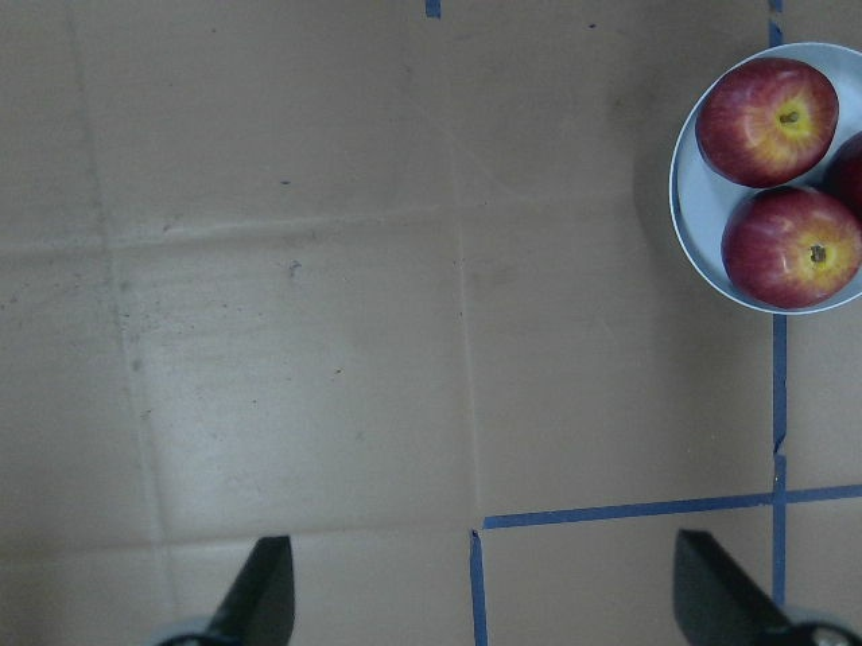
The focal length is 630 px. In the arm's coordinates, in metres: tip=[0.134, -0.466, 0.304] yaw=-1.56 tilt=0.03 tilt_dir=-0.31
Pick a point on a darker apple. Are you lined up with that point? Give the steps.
Darker apple: at (768, 120)
Spot straight below the gripper: (450, 372)
Offset right in the picture ≈ 0.190 m
Offset up in the picture ≈ 0.157 m
Picture right, in the arm's axes = (cos(yaw), sin(yaw)) = (cos(-1.56), sin(-1.56)) = (0.011, -1.000)
Picture up, in the arm's axes = (-sin(yaw), cos(yaw)) = (1.000, 0.011)
Move = offset right · picture right + offset up · picture up = 0.190 · (0.011, -1.000) + 0.157 · (1.000, 0.011) = (0.159, -0.188) m
New position = tip + move = (0.134, -0.466) + (0.159, -0.188) = (0.293, -0.654) m
Length of the move = √(0.159² + (-0.188)²) = 0.246 m
Lined up (within 0.02 m)? 0.246 ≥ 0.02, so no
